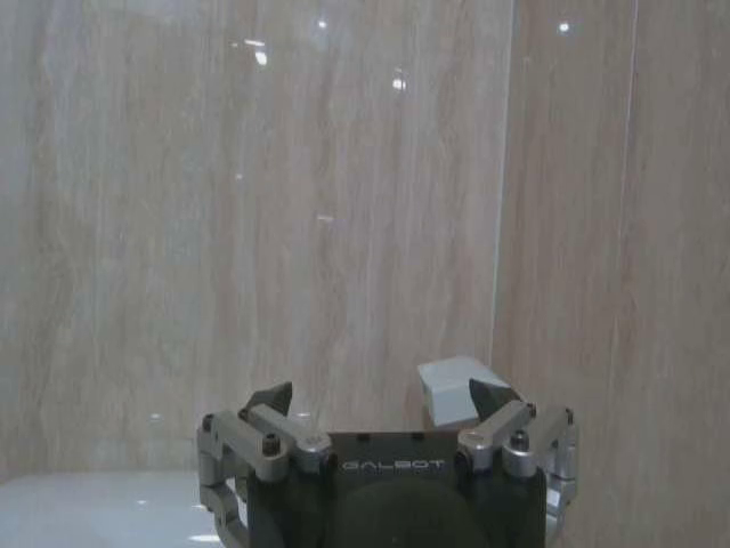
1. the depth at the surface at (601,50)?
Roughly 432 mm
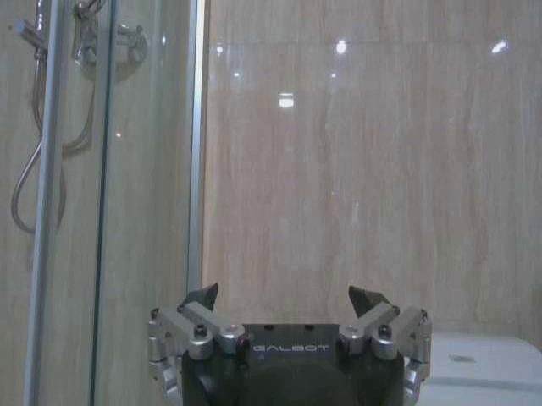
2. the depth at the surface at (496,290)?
Roughly 668 mm
